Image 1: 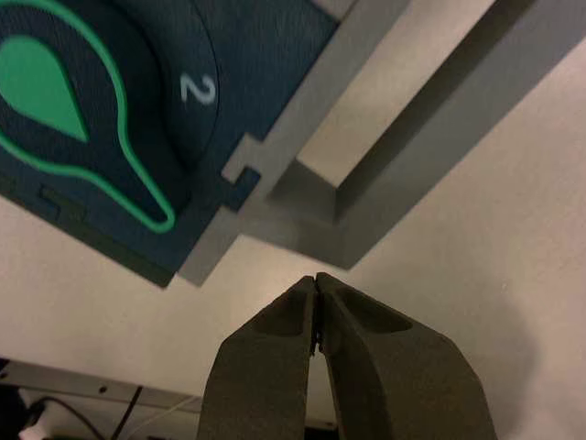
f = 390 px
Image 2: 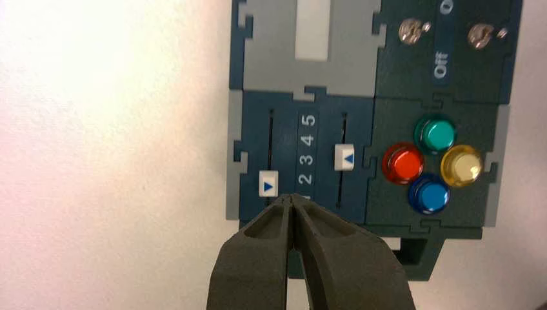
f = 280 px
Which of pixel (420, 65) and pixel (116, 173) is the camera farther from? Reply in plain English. That's pixel (116, 173).
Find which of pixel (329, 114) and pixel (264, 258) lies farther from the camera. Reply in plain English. Pixel (329, 114).
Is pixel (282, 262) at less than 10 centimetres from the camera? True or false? true
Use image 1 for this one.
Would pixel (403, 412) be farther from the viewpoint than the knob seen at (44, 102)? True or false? false
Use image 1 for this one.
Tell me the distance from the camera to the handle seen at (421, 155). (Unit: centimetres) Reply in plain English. Depth: 10.7 centimetres.
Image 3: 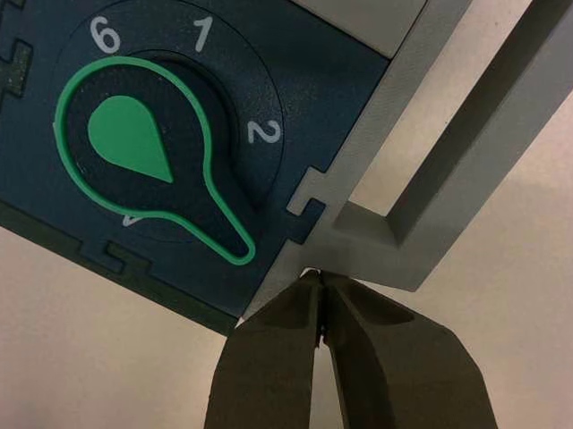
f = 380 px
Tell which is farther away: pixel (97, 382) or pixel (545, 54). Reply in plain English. Pixel (97, 382) is farther.
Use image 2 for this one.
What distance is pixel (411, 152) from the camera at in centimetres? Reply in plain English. Looks like 21.1 centimetres.
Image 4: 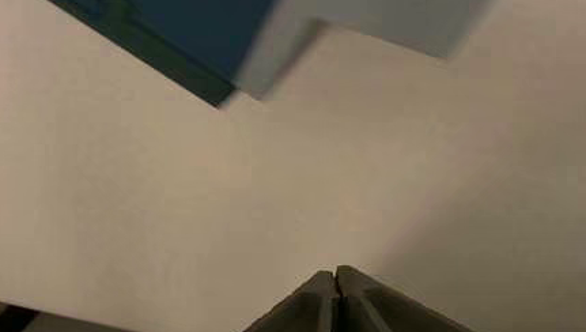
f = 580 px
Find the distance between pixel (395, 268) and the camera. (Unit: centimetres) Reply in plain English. The camera is 29.4 centimetres from pixel (395, 268).
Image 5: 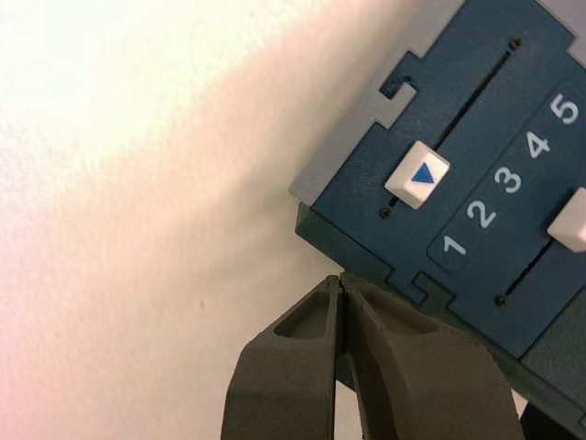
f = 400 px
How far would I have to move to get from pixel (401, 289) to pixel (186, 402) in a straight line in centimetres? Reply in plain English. Roughly 15.3 centimetres.
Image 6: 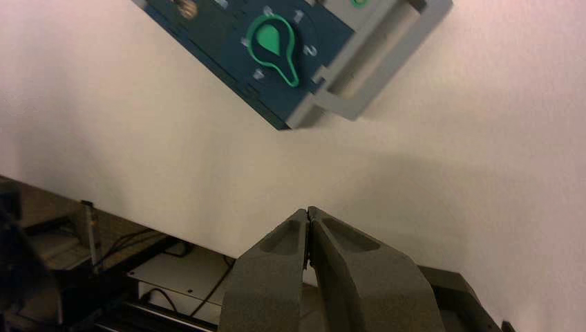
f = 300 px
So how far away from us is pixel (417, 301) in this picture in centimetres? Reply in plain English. The camera is 7.0 centimetres from pixel (417, 301).
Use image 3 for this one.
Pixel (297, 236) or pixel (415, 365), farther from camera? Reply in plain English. Pixel (297, 236) is further away.
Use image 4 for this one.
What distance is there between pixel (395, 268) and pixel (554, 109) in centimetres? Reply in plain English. It's about 11.1 centimetres.
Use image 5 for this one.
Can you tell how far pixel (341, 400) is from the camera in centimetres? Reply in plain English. Its depth is about 21.5 centimetres.
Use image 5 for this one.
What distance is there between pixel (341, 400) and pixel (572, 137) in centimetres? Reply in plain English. It's about 16.8 centimetres.
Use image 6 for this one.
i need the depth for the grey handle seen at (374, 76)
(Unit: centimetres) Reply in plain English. Roughly 24.3 centimetres from the viewpoint.
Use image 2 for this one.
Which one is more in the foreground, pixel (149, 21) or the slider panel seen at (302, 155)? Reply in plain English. Looks like the slider panel seen at (302, 155).
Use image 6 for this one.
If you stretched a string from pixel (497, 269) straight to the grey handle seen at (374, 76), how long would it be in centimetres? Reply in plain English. Somewhere around 25.2 centimetres.
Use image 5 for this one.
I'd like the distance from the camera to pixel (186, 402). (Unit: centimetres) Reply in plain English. Its depth is about 23.0 centimetres.
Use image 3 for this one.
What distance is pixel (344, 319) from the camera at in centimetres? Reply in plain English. Approximately 10.3 centimetres.
